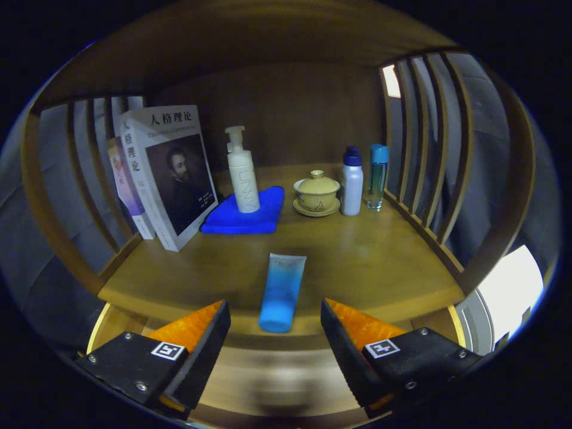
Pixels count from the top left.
The depth at the point at x=160, y=167 is 23.2 centimeters.
The desk at x=363, y=256 appears at a camera distance of 23.9 centimeters.
The z-distance from the camera to the blue cap at x=353, y=157 is 28.4 centimeters.
Depth comparison of the point at x=290, y=127 and the point at x=412, y=178: the farther is the point at x=290, y=127.
Of the point at x=177, y=148 and the point at x=188, y=279, the one nearer the lens is the point at x=188, y=279.
